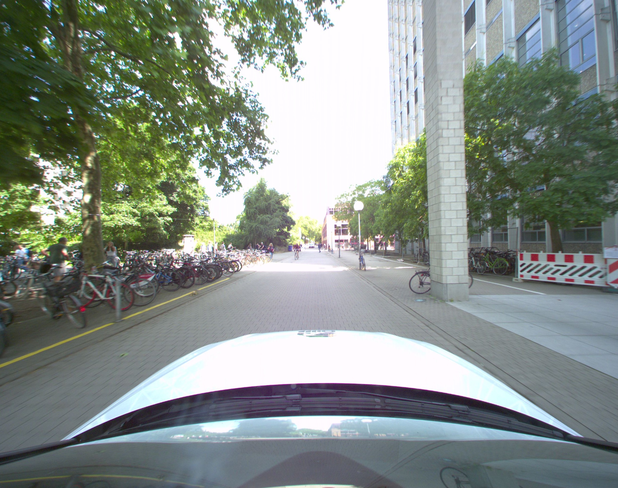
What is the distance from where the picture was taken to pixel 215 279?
9276 millimetres

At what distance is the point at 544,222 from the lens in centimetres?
762

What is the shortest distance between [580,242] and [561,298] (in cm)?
1111

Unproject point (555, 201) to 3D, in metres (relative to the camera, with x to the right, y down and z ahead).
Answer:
(7.49, -1.24, 7.16)

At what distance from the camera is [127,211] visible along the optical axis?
742 inches

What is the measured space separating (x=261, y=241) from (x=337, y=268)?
71.8 feet

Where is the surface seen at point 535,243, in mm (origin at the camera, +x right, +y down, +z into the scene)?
(14875, 43, 15502)

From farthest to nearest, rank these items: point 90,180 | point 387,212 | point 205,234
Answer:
point 205,234, point 387,212, point 90,180

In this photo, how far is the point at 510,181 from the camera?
801 cm

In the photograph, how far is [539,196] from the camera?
257 inches

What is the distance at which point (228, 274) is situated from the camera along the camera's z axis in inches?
483

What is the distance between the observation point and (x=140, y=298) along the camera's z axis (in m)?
6.67

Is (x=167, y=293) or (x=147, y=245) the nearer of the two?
(x=167, y=293)

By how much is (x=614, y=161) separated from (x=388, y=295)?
7637mm

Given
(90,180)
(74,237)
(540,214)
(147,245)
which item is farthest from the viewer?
(147,245)

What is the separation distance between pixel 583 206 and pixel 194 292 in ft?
37.9

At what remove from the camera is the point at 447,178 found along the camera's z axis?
5799mm

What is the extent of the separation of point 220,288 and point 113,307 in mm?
3195

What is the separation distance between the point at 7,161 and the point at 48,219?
1087 centimetres

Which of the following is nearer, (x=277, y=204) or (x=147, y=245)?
(x=147, y=245)

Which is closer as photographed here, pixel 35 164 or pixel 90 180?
pixel 35 164

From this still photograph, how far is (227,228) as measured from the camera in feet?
151

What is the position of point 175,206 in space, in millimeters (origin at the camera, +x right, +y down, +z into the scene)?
(-14819, -3819, 24872)
